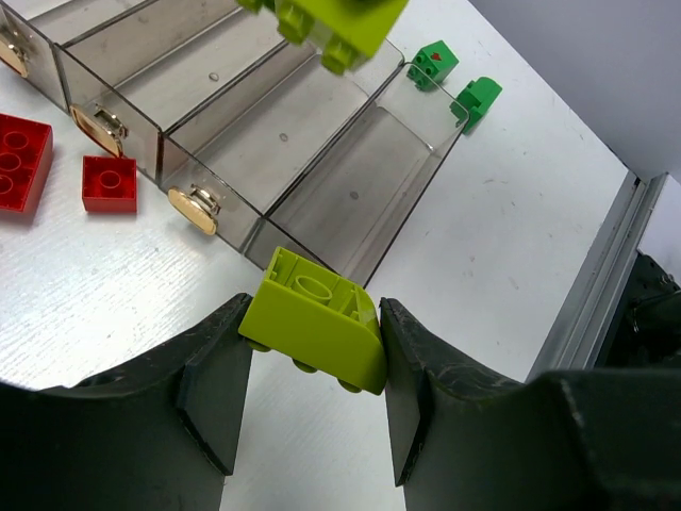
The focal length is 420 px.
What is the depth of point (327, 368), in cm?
12.0
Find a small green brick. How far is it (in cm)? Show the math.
Pixel: (481, 93)
Edges: (462, 91), (486, 113)
Apparent size = √((486 - 462)² + (113 - 91)²) = 33 px
Real size ≈ 3.5 cm
Distance from the camera = focal length · real size / apparent size = 420 · 3.5 / 33 = 44.5 cm
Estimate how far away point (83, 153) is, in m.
0.29
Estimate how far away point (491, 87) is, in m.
0.46
